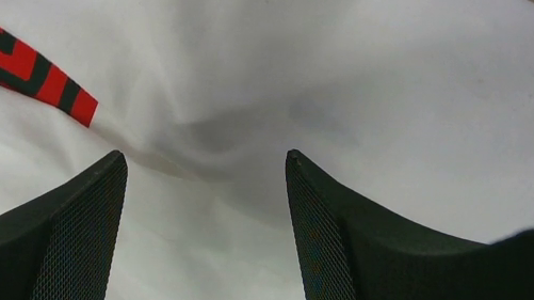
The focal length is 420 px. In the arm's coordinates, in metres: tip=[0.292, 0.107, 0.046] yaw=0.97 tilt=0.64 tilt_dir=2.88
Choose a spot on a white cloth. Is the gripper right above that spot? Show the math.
White cloth: pixel (237, 32)
Spot straight below the gripper: (223, 131)
Gap right in the image: about 0.006 m
Gap up in the image: about 0.041 m
Image right, in the arm's axes = (cos(yaw), sin(yaw)) = (cos(0.97), sin(0.97)) = (0.565, 0.825)
Image up, in the arm's axes = (-sin(yaw), cos(yaw)) = (-0.825, 0.565)
Move = gap right * image right + gap up * image up = 0.006 * (0.565, 0.825) + 0.041 * (-0.825, 0.565) = (-0.030, 0.028) m
Goal = tip + move = (0.292, 0.107) + (-0.030, 0.028) = (0.262, 0.135) m
Distance to move = sqrt((-0.030)^2 + 0.028^2) = 0.041 m
Lined up (within 0.02 m)? 0.041 >= 0.02, so no
